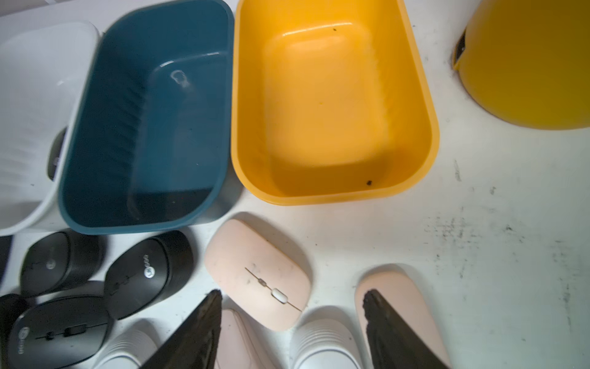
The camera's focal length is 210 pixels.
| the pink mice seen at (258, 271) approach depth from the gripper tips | 6.9 centimeters |
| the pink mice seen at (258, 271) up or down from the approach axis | down |
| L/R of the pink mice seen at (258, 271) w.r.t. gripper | left |
